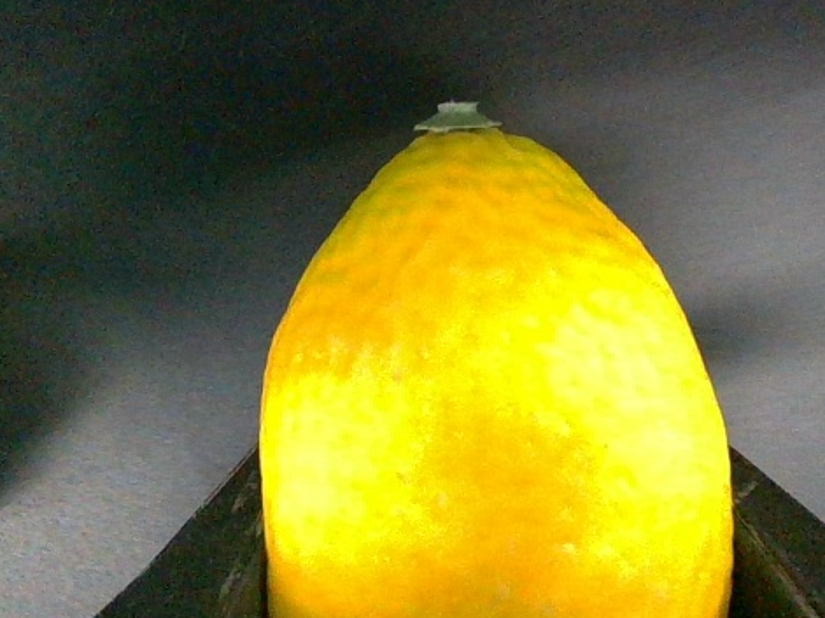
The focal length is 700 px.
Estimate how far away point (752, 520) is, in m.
0.073
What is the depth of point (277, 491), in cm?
7.0
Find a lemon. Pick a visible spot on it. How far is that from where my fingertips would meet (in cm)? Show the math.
Where the fingertips would meet: pixel (477, 426), depth ≈ 10.0 cm
Lemon: pixel (493, 421), depth ≈ 6.3 cm
Forward = object depth − fingertip depth = 6.3 − 10.0 = -3.7 cm
Right of the fingertips ≈ -0.2 cm
Down from the fingertips ≈ -0.9 cm
Straight-line distance = √(forward² + right² + down²) = √((-3.7)² + (-0.2)² + (-0.9)²) = 3.8 cm
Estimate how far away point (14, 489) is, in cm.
14.9
